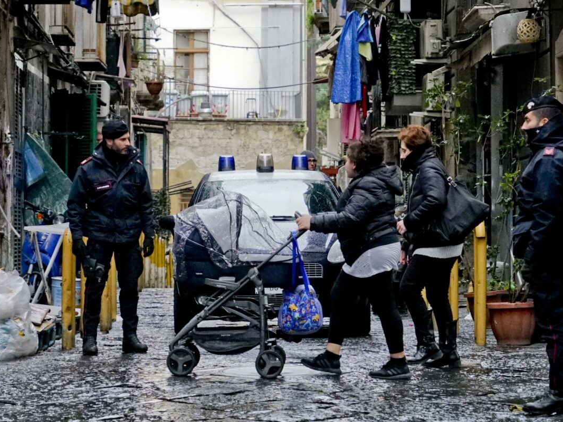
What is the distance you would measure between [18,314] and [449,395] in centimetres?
390

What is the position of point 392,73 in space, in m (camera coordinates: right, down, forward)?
(2.14, -2.65, 20.18)

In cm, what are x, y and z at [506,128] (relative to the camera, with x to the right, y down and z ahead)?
(286, -105, 1333)

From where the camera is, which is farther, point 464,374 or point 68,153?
point 68,153

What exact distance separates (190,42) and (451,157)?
89.9 feet

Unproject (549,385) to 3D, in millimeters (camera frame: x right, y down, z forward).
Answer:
(1703, 1110, 6694)

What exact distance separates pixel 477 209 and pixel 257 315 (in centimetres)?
183

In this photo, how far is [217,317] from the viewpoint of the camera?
847 centimetres

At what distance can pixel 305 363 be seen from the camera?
7.44m

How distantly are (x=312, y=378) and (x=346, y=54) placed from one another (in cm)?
1391

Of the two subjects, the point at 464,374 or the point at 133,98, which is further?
the point at 133,98

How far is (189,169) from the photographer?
130 feet

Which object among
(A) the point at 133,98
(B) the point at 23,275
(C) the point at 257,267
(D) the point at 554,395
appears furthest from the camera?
(A) the point at 133,98

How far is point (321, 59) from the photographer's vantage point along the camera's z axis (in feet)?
201

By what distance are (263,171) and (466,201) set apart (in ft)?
13.6

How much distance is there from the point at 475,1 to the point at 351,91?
14.7ft

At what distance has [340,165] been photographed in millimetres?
34431

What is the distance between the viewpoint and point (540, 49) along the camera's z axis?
12841 mm

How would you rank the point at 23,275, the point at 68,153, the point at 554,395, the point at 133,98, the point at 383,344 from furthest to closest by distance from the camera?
the point at 133,98 > the point at 68,153 > the point at 23,275 > the point at 383,344 > the point at 554,395

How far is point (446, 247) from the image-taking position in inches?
311

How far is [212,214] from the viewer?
8.28 m

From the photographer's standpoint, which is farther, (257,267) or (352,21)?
(352,21)

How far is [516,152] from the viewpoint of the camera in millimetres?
13904
